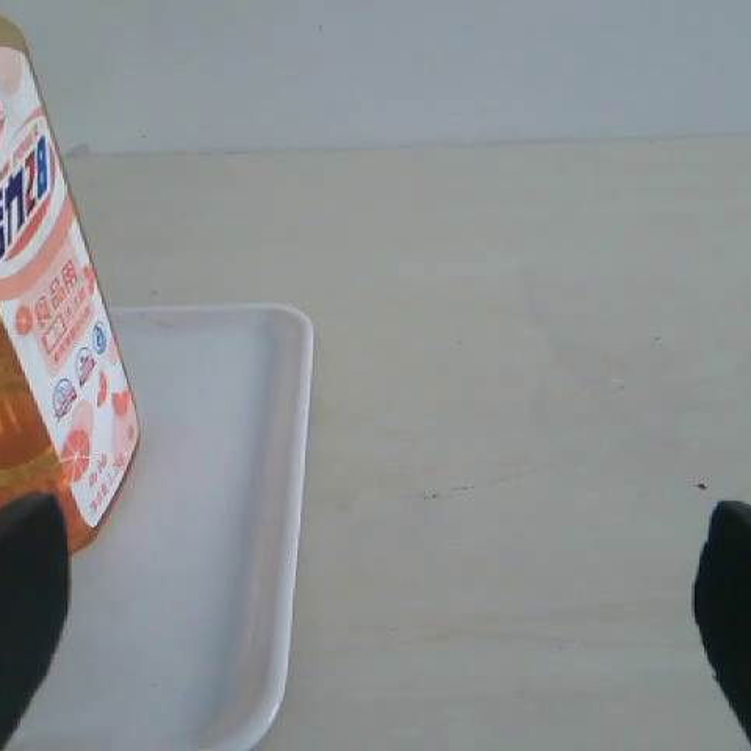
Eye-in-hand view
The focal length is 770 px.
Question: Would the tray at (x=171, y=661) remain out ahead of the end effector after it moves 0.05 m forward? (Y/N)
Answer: Y

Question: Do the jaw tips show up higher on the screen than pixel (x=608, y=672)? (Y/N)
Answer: Y

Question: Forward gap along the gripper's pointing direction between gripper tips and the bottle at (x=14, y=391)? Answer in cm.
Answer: 13.9 cm

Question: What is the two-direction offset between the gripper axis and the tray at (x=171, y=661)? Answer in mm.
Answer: 77 mm to the left / 129 mm down

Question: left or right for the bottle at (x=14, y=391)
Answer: left

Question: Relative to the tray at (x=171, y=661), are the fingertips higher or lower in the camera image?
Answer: higher

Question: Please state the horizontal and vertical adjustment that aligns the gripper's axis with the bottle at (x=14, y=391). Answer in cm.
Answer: 12.6 cm to the left / 3.5 cm down

